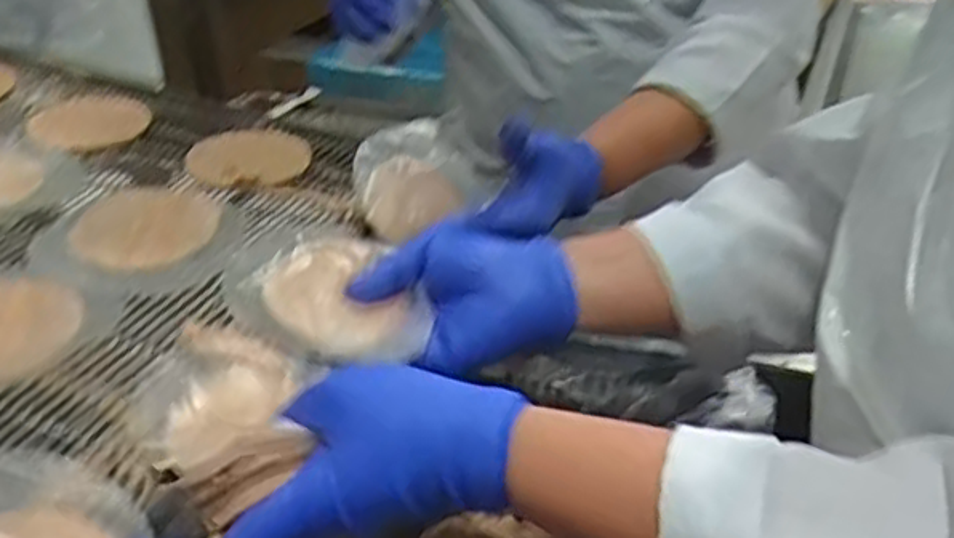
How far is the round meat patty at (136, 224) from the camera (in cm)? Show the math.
Edges: (67, 236), (218, 222)
Physical span ≈ 9.4 cm
Apparent span = √((218 - 67)² + (236 - 222)²) = 152 px
Focal length ≈ 920 px
Distance from the camera = focal length × physical span / apparent span = 920 × 9.4 / 152 = 56.9 cm
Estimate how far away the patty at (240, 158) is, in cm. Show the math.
Edges: (184, 159), (312, 156)
Physical span ≈ 9.1 cm
Apparent span = √((312 - 184)² + (159 - 156)²) = 128 px
Distance from the camera = focal length × physical span / apparent span = 920 × 9.1 / 128 = 65.4 cm
